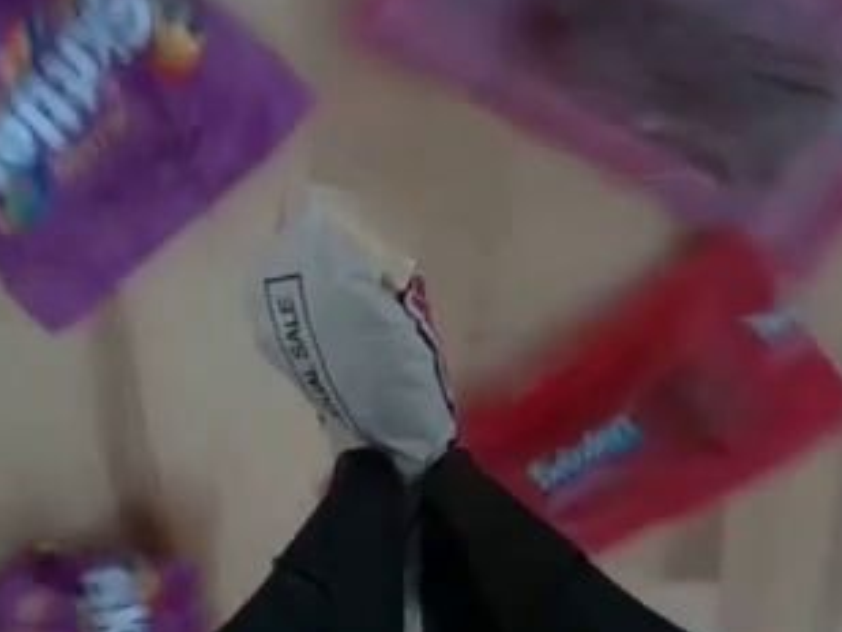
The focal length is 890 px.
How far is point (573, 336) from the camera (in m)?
0.197
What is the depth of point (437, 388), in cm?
10.4
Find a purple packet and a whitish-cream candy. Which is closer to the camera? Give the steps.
Purple packet: pixel (72, 91), depth: about 18.4 cm
Whitish-cream candy: pixel (355, 352), depth: about 10.2 cm
Compare the depths: 10.2 < 18.4
Closer: whitish-cream candy
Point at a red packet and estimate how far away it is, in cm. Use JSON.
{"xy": [663, 418], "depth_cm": 19.6}
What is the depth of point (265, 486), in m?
0.217
